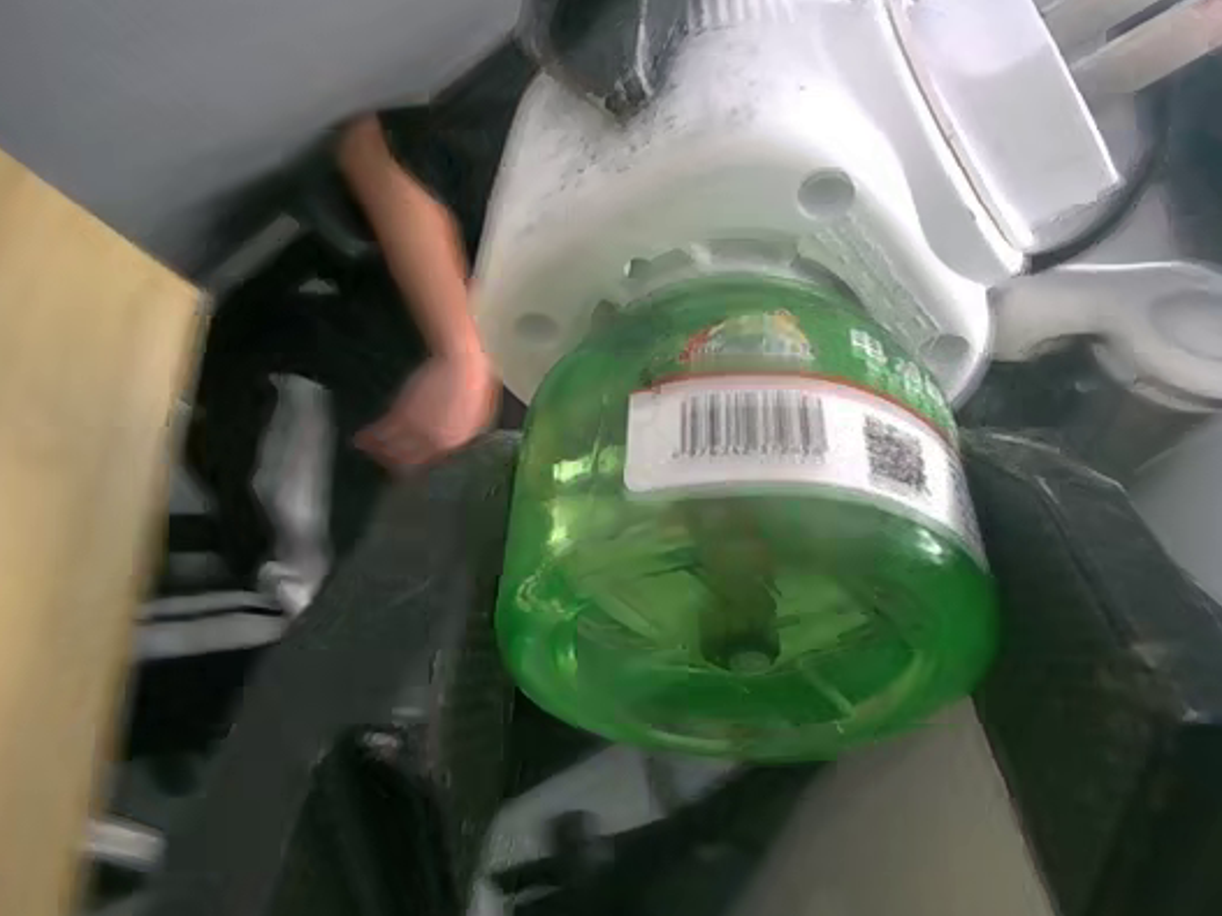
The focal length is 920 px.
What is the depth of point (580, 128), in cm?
10.4
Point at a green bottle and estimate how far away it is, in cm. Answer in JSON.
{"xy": [750, 541], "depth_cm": 6.8}
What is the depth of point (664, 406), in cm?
7.4
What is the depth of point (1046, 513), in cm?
7.2
